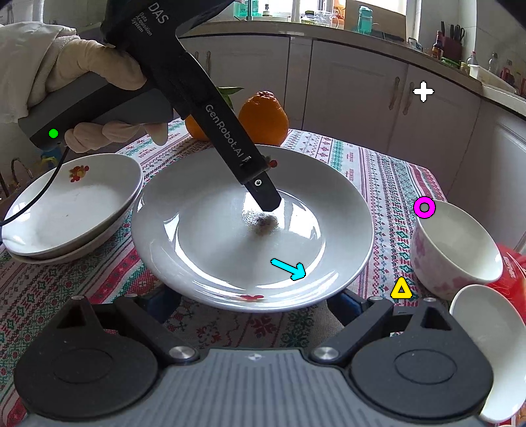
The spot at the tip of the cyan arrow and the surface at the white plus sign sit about 99.2 cm from each other.
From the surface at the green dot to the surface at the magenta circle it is 32.9 cm.
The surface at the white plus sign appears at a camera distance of 67.9 cm.
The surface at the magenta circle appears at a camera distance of 19.7 cm.
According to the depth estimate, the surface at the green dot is 12.9 cm from the camera.
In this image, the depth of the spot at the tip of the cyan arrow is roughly 14.8 cm.
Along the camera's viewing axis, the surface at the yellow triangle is 18.6 cm out.
